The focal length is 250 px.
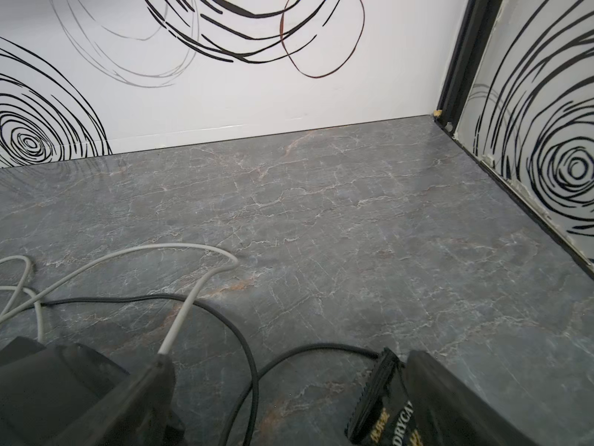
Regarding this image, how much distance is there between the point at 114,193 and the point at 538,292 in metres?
0.474

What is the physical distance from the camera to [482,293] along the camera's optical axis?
0.202 meters

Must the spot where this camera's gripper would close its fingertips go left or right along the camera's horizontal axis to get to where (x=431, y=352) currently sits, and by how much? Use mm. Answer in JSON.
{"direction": "right", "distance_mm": 97}

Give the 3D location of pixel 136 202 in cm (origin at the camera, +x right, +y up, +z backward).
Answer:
(-21.3, 2.6, -32.2)

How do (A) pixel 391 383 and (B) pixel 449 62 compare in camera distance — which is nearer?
(A) pixel 391 383

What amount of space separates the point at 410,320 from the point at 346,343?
52mm

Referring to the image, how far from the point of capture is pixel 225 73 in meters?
0.394

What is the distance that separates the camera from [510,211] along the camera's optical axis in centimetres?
25.7

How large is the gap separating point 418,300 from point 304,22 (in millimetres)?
373

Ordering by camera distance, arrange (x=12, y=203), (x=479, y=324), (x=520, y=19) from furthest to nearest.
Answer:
(x=12, y=203) > (x=520, y=19) > (x=479, y=324)

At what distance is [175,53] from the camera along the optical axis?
37.5cm

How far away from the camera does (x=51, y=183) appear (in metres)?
0.374

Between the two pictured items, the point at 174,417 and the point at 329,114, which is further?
the point at 329,114

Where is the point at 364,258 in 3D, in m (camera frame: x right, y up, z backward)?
(0.062, -0.031, -0.234)

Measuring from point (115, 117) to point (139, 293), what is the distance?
14.13 inches

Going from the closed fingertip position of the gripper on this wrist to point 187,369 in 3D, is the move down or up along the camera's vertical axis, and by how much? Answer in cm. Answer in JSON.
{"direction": "down", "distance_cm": 5.0}

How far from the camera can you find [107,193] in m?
0.342

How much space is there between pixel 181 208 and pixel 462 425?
12.28 inches

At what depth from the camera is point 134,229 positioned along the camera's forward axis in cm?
28.8

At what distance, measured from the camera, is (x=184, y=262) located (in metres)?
0.247

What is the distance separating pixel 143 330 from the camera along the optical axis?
0.202 meters

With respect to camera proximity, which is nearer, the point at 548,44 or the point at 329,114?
the point at 548,44

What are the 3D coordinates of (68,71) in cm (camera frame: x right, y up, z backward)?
(-36.6, 22.8, -38.4)

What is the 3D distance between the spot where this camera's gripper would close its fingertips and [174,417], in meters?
0.118

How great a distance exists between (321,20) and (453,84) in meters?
0.226

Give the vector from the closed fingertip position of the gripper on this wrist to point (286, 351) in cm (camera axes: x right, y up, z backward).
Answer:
(-0.4, -3.8, -8.9)

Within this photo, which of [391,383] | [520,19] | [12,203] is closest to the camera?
[391,383]
